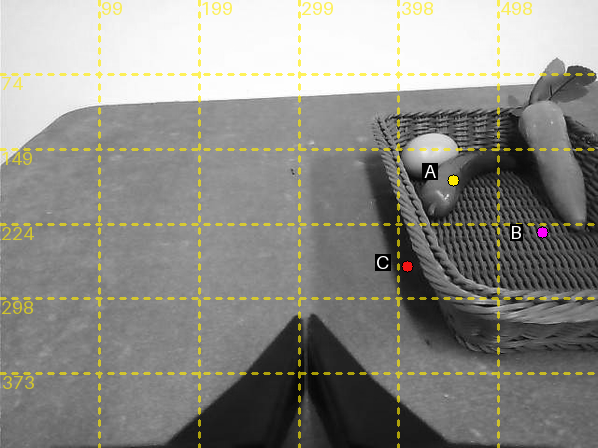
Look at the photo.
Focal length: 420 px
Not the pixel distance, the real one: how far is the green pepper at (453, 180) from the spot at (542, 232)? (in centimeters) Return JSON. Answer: {"answer_cm": 8.0}
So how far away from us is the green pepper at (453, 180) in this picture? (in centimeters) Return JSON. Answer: {"answer_cm": 36.3}
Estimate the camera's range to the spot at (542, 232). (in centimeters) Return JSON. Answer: {"answer_cm": 34.2}
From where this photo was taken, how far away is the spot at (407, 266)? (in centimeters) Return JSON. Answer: {"answer_cm": 33.1}
